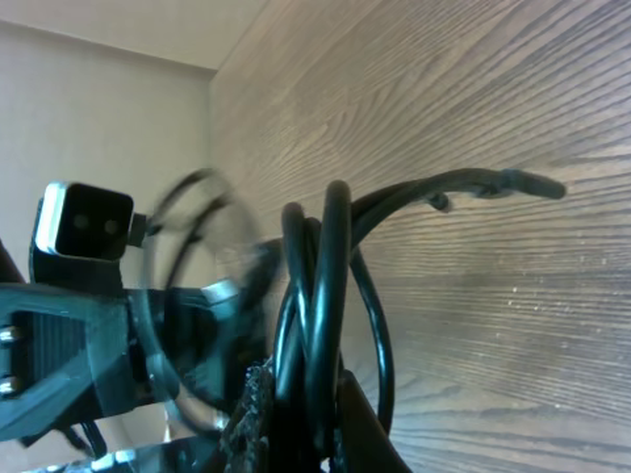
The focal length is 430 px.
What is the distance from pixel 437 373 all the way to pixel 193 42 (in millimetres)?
727

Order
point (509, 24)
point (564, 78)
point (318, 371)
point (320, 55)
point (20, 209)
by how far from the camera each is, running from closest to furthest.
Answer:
point (318, 371) → point (564, 78) → point (509, 24) → point (320, 55) → point (20, 209)

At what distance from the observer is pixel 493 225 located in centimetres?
32.4

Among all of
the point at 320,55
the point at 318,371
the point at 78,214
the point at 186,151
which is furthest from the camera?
the point at 186,151

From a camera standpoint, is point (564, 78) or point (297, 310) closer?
point (297, 310)

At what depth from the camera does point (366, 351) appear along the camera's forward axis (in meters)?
0.46

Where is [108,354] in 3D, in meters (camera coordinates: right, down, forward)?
(-0.083, 0.047, 0.170)

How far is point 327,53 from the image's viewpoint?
0.52 meters

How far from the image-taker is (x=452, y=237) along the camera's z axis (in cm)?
35.7

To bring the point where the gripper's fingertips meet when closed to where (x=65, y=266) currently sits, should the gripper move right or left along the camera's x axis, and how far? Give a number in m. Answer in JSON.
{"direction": "left", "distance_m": 0.138}

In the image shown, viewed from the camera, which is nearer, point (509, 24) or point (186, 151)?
point (509, 24)

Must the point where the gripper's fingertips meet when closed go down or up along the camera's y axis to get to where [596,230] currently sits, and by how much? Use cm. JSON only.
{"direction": "up", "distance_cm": 3.8}

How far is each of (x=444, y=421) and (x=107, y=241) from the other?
305 mm

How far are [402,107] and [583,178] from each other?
7.34 inches

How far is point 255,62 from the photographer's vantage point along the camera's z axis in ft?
2.36

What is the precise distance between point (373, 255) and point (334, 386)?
1.230 feet

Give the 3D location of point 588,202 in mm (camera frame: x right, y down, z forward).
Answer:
(171, -21, 263)

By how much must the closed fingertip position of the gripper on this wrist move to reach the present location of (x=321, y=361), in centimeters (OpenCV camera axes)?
(0.1, -1.2, -1.9)

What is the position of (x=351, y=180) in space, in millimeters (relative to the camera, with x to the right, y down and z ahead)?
(41, -63, 482)

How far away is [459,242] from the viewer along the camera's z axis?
0.35 m

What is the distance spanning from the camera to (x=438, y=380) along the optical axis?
14.71 inches

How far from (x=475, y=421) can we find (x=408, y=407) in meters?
0.08

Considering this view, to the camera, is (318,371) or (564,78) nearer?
(318,371)

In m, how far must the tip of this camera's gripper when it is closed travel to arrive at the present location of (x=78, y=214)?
0.20

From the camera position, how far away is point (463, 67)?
1.131ft

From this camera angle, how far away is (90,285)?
243 millimetres

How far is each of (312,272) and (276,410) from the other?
2.7 centimetres
